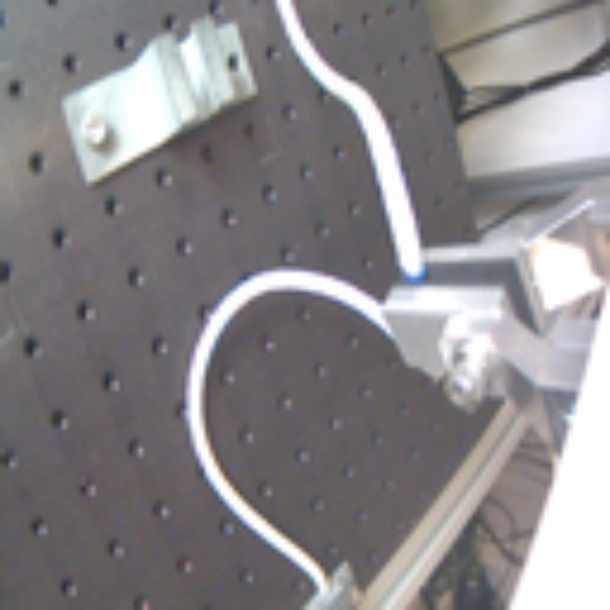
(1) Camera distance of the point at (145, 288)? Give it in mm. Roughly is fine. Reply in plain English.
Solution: About 210 mm.
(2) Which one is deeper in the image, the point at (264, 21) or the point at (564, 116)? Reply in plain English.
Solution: The point at (564, 116) is the more distant one.
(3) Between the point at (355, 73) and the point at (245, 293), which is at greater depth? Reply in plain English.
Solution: The point at (355, 73) is deeper.
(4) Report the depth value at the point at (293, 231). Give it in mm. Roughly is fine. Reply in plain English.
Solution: Close to 255 mm.
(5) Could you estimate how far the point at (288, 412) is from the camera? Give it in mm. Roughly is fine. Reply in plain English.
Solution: Somewhere near 255 mm.
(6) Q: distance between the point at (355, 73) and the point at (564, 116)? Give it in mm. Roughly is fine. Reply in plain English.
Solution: My estimate is 823 mm.
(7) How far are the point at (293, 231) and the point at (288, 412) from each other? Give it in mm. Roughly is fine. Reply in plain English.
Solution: Roughly 70 mm.
